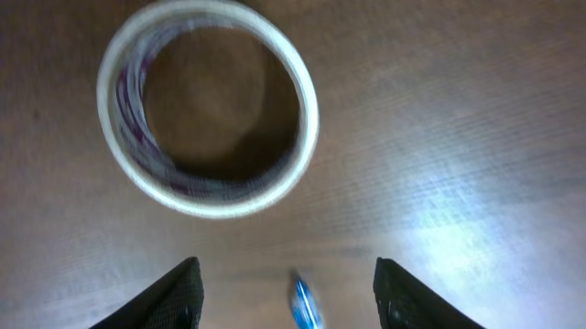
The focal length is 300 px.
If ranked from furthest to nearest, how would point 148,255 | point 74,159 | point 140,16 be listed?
point 148,255 → point 74,159 → point 140,16

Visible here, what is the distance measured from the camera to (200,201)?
5.41 inches

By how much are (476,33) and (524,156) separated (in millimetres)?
69

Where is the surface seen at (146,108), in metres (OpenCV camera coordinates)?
(-0.070, -0.027, 0.143)

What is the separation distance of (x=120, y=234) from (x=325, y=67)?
0.147 meters

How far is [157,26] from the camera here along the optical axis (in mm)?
116

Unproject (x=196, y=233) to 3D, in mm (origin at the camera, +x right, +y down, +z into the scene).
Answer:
(-54, 40, 169)

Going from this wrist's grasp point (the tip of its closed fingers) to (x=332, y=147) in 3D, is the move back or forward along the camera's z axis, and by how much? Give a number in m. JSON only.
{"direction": "forward", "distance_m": 0.055}

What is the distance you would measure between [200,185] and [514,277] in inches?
7.55

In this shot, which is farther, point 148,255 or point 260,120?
point 148,255

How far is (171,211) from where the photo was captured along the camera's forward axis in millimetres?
165

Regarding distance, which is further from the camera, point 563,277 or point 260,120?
point 563,277

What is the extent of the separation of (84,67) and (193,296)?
12.0 centimetres

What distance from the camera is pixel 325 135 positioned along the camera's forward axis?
0.485 feet

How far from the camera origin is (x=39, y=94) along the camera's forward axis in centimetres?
14.3

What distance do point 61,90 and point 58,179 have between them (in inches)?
1.96

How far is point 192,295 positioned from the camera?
0.281 ft

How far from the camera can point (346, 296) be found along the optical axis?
0.185 metres

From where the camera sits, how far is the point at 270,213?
0.164 meters

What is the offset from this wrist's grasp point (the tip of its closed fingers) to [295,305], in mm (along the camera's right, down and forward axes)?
(3, 54, 90)

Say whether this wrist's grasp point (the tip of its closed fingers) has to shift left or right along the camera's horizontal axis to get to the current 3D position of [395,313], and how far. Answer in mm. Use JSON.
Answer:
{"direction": "right", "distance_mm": 28}

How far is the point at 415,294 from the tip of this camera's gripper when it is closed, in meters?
0.040

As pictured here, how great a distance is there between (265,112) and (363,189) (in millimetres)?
66

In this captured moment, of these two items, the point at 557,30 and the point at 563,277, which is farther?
the point at 563,277

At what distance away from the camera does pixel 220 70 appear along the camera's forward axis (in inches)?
5.41

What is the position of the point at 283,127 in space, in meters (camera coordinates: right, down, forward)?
(-0.003, -0.018, 0.146)

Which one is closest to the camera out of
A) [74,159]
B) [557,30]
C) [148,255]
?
[557,30]
